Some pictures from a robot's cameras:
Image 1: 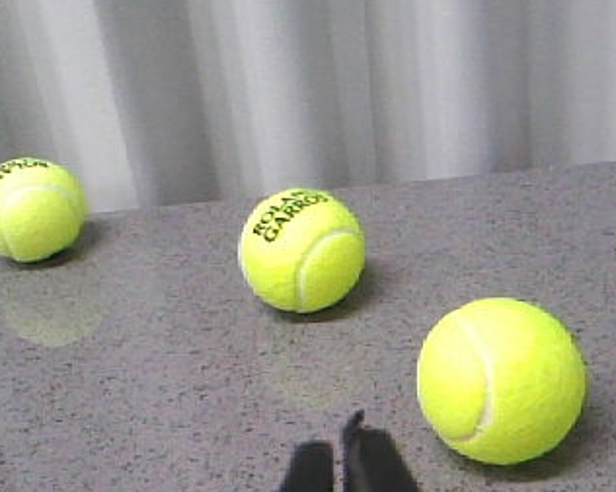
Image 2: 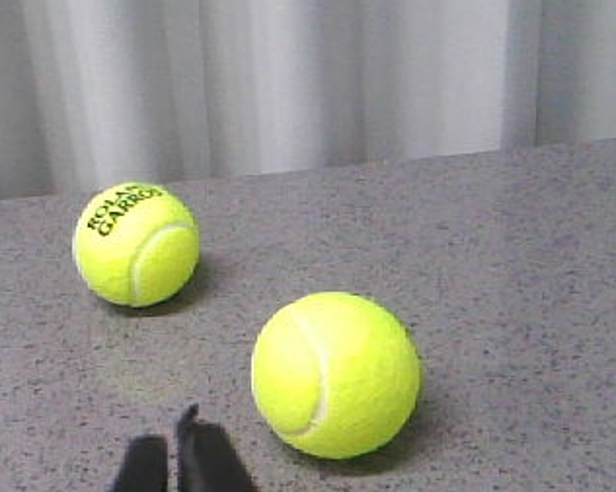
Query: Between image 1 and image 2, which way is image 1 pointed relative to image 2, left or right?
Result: left
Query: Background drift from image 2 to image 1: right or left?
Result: right
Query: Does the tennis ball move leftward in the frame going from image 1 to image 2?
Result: yes
